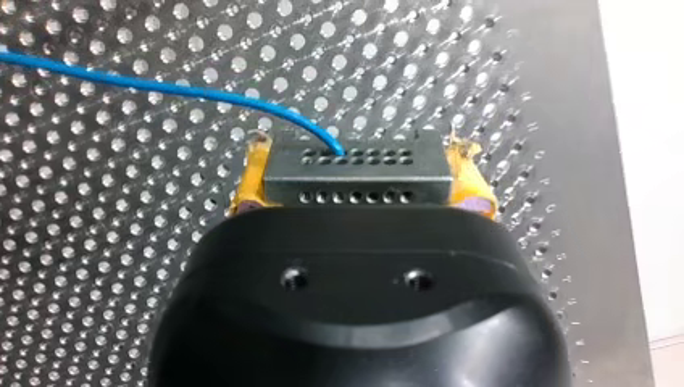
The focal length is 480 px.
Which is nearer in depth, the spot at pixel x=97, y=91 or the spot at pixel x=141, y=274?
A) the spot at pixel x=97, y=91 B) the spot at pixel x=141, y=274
A
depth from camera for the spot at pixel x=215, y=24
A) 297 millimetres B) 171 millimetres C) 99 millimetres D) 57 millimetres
A
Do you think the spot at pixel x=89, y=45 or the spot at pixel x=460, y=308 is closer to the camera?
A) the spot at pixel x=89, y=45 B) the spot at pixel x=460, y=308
B
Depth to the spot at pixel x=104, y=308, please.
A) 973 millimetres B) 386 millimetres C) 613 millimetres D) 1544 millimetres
B
